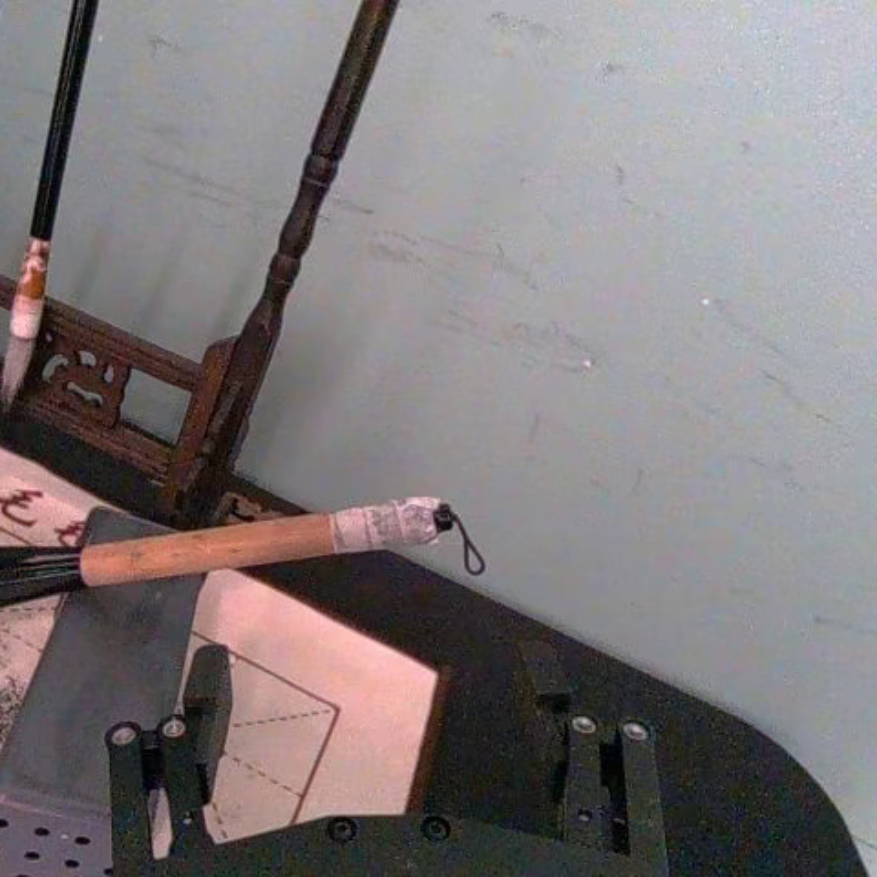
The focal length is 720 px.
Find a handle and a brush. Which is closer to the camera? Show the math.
Handle: pixel (404, 521), depth ≈ 21.3 cm
Brush: pixel (30, 287), depth ≈ 30.3 cm
Compare the depths: 21.3 < 30.3
Closer to the camera: handle
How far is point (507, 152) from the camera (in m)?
0.357
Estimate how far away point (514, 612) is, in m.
0.436
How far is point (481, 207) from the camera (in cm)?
37.0
